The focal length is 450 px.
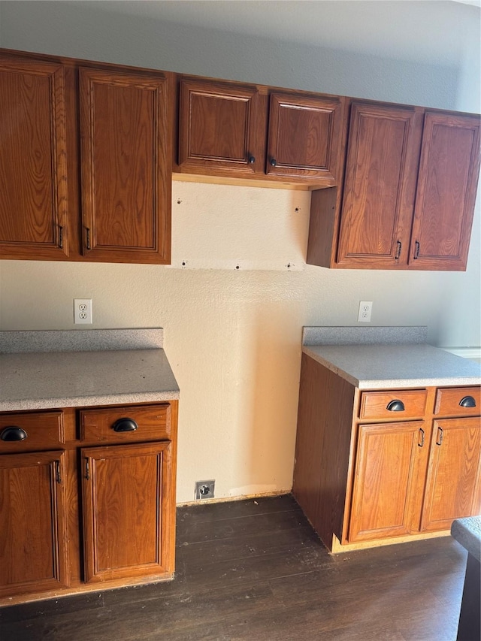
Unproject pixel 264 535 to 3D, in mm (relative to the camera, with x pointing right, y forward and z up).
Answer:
(117, 2227, -1058)

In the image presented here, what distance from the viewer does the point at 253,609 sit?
1795 mm

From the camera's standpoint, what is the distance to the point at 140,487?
173 centimetres

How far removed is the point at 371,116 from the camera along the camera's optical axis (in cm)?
196

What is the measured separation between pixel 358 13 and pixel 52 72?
1.49 metres

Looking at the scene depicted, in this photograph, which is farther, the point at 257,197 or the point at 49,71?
the point at 257,197

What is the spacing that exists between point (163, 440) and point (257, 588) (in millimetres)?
779

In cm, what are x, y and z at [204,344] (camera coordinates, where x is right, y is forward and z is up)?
(-19, 230, -12)

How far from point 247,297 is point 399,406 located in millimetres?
889

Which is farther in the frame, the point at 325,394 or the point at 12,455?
the point at 325,394

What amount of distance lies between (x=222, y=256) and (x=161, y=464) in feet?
3.34

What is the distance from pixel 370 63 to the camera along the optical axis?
2264 millimetres

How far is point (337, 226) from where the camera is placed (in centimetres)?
204

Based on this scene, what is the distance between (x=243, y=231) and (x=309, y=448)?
1.17 m

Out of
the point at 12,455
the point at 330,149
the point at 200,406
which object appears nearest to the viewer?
the point at 12,455

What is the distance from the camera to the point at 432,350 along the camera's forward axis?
2.46m

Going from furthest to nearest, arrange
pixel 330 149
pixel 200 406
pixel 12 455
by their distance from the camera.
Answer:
pixel 200 406 > pixel 330 149 > pixel 12 455

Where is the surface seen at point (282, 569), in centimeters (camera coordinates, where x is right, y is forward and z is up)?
(18, 200, -111)

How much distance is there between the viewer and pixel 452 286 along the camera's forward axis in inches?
103

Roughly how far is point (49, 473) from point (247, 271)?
1.26 meters

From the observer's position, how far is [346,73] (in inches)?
88.1

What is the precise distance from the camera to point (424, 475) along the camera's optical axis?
2.08 meters

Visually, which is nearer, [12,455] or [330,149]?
[12,455]
